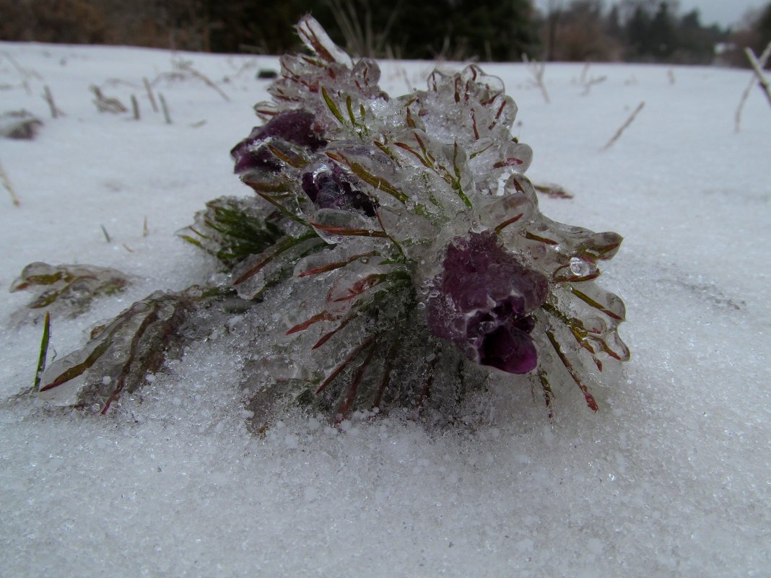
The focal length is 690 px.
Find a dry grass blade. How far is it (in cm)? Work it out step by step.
Pixel: (43, 351)
Endpoints: (36, 392), (49, 313)
Size in pixels = sqrt((49 - 36)**2 + (392 - 313)**2) = 80 px
Physical size ~ 2.5 cm
Distance = focal length * physical size / size in pixels = 690 * 2.5 / 80 = 21.6 cm
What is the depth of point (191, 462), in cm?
19.4
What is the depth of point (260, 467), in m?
0.193
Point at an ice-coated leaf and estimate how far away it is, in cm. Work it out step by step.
Pixel: (120, 353)
Endpoints: (50, 404), (203, 290)
Size in pixels = sqrt((203 - 50)**2 + (404 - 290)**2) = 191 px
Physical size ~ 6.0 cm
Distance = focal length * physical size / size in pixels = 690 * 6.0 / 191 = 21.7 cm
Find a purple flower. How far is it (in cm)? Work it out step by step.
Pixel: (486, 303)
Endpoints: (460, 238), (516, 372)
Size in pixels = sqrt((516 - 460)**2 + (372 - 238)**2) = 145 px
Physical size ~ 3.7 cm
Distance = focal length * physical size / size in pixels = 690 * 3.7 / 145 = 17.6 cm
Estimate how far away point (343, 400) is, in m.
0.203
